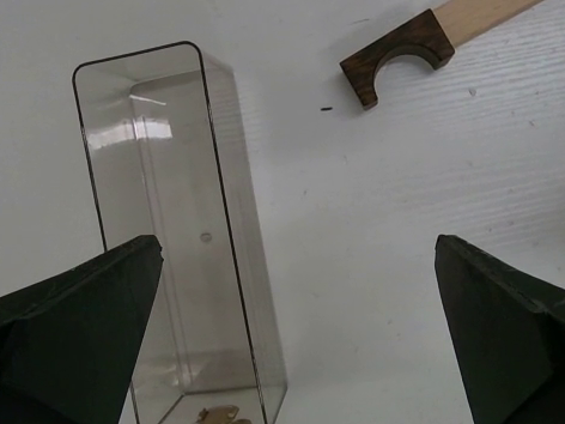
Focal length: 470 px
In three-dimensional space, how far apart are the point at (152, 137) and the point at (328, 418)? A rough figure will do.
23 cm.

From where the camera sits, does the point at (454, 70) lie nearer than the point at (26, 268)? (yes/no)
Yes.

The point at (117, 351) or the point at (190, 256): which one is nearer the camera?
The point at (117, 351).

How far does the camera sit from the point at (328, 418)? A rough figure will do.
32 cm.

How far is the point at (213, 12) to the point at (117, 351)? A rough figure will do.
25 cm.

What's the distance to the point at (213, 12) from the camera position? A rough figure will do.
31 cm.

